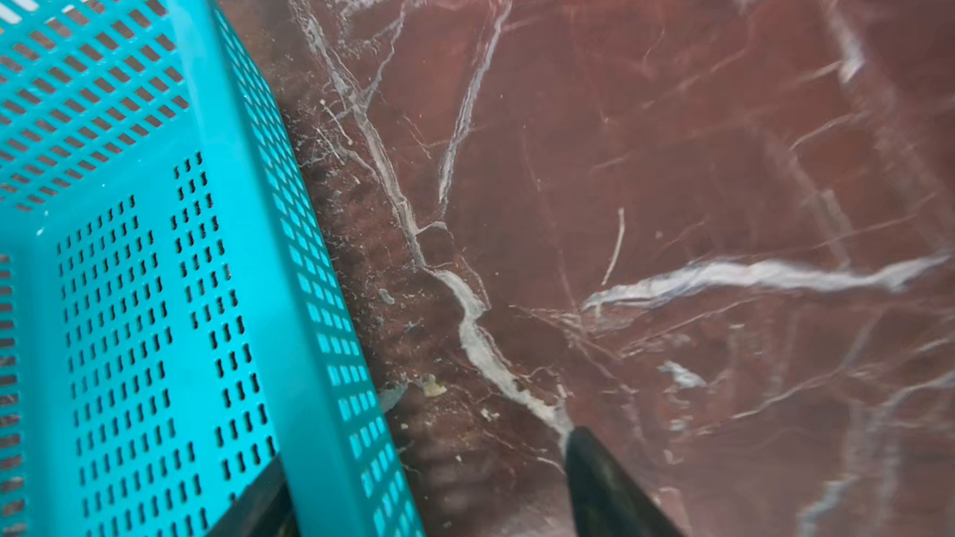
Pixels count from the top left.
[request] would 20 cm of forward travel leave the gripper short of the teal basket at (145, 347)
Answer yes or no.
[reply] No
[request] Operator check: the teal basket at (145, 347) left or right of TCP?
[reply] left
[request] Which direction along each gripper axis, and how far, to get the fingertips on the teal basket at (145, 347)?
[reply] Left: 17.2 cm / down: 5.9 cm / forward: 9.7 cm
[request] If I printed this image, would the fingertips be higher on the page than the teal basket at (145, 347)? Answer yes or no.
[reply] No
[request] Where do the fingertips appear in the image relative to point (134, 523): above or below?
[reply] Above
